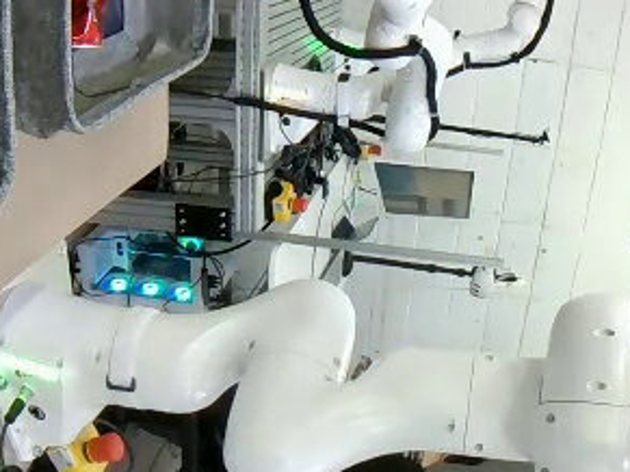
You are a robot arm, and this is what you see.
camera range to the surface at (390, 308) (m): 3.814
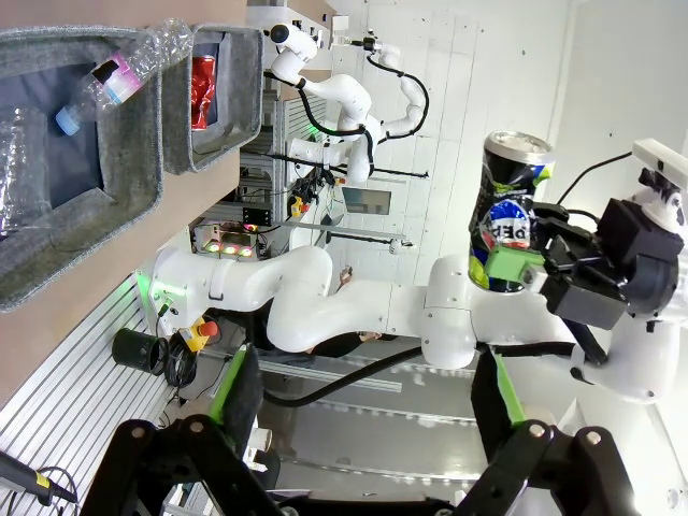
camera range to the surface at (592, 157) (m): 2.270
